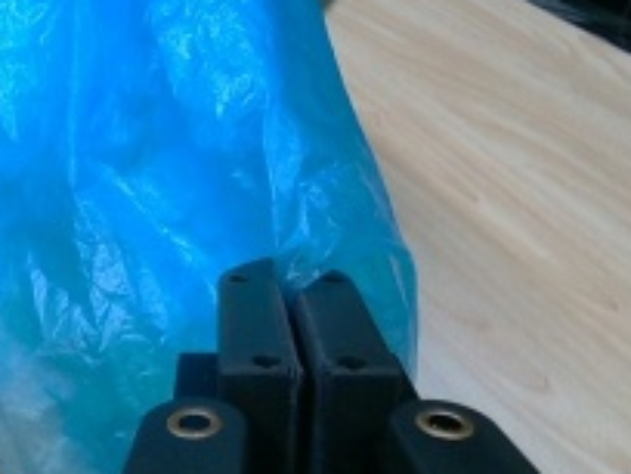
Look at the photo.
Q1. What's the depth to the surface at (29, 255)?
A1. 4.6 inches.

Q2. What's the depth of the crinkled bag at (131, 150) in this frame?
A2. 4.9 inches.

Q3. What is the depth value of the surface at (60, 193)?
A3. 4.8 inches.

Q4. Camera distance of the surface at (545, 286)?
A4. 14.7 inches.

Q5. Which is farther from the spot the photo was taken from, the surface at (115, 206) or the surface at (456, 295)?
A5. The surface at (456, 295).

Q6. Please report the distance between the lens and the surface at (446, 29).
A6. 22.0 inches.

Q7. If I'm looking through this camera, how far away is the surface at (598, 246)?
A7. 15.5 inches.

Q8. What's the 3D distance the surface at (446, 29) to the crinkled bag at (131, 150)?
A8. 18.8 inches.

